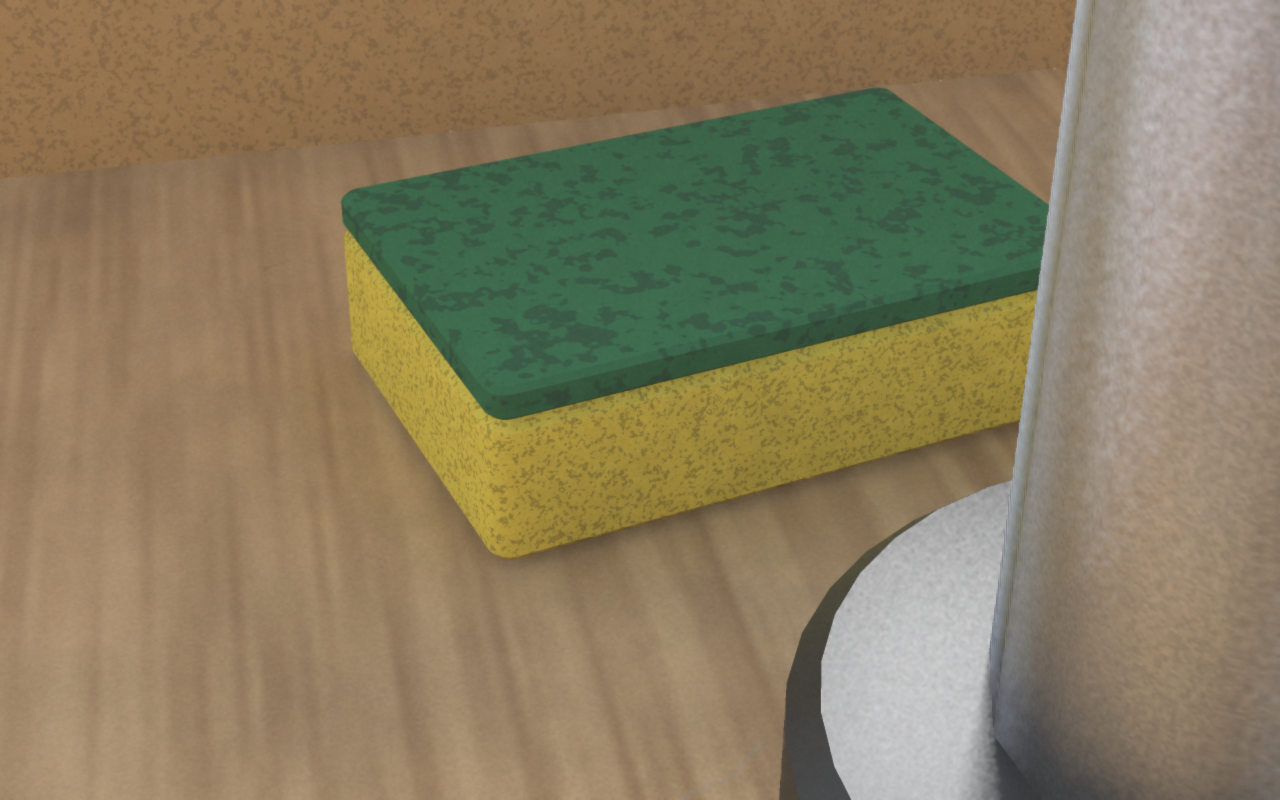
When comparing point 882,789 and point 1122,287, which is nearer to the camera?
point 1122,287

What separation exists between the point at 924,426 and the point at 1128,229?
15.5 cm

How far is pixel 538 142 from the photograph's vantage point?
44.5cm

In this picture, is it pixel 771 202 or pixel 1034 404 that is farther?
pixel 771 202

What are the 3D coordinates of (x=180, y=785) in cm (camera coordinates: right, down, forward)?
(-6.2, 5.2, 27.5)

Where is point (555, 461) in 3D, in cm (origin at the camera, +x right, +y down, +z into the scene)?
(-1.3, 0.9, 30.9)

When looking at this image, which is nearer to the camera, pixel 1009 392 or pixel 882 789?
pixel 882 789

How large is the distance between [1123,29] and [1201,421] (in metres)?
0.037

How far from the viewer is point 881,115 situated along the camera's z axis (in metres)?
0.381

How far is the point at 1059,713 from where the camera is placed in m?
0.217

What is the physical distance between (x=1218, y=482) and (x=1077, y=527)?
2.1cm

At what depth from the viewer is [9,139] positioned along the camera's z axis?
0.423m

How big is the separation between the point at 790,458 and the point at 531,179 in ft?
0.230

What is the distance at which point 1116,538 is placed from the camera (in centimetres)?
20.0

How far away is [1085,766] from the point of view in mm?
215

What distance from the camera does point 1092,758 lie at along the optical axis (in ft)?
0.703

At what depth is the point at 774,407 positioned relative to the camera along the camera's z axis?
0.324 meters
